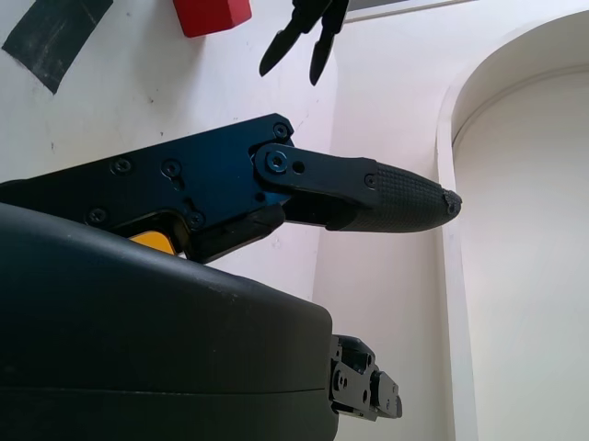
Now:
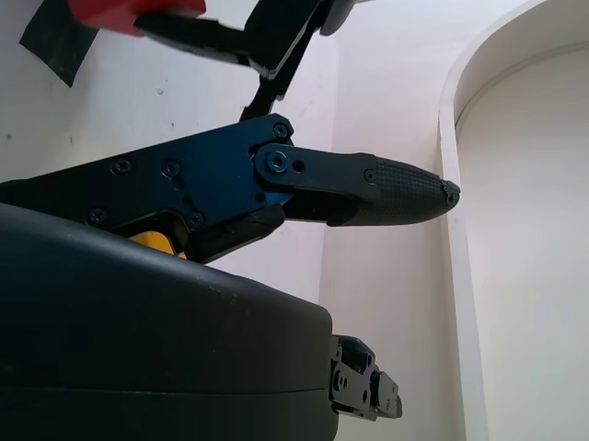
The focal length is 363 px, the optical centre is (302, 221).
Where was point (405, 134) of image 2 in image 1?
[403, 149]
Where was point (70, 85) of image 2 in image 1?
[54, 92]
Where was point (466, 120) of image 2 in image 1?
[463, 138]
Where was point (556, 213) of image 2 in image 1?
[552, 232]
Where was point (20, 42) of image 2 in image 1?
[3, 48]
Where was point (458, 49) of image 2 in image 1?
[457, 67]
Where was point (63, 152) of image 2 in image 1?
[43, 158]
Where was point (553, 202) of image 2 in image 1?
[549, 221]
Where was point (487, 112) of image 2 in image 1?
[485, 130]
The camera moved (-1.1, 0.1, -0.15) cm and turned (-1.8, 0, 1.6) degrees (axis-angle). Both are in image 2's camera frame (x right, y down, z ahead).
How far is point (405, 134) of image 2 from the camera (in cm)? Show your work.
Same point in image 1: (403, 149)
Lens distortion: small
With the camera's turn undone = (403, 149) rotated by (1.8, 0, -1.6) degrees = (401, 134)
Shift in x = 401 − 405 = -4 px, too small to triangulate
Estimated depth ≈ 105.1 cm
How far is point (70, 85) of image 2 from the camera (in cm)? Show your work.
Same point in image 1: (54, 92)
Lens distortion: small
With the camera's turn undone = (54, 92) rotated by (1.8, 0, -1.6) degrees = (47, 86)
Shift in x = 47 − 70 = -23 px
Pixels from centre = 47 − 302 = -255 px
Depth = (focal length × move right − pixels from centre × move ahead) ÷ shift = (363 × (-1.1) − (-255) × (-0.15)) ÷ (-23) = (-399.3 − 38.25) ÷ (-23) = -437.55 ÷ (-23) = 19.0 cm
